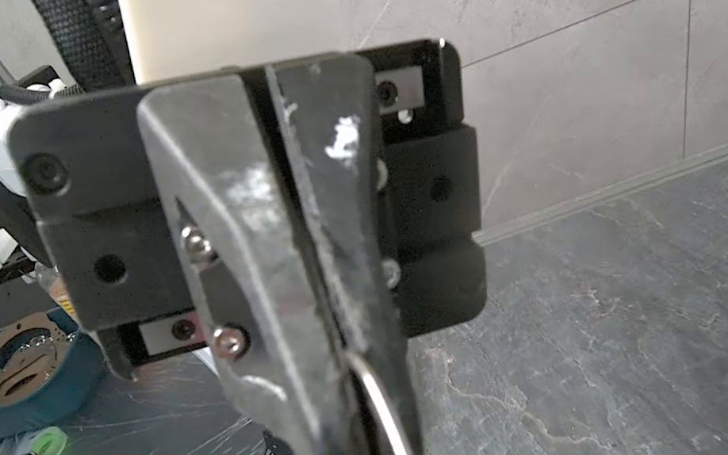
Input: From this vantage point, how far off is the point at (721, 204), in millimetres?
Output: 569 mm
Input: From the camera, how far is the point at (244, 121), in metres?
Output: 0.095 m
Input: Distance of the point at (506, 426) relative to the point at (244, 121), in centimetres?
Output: 44.4 cm
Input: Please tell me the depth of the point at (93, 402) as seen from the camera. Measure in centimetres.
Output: 70.1 cm
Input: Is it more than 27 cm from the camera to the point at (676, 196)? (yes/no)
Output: Yes
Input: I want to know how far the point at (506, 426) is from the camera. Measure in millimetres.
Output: 468 mm
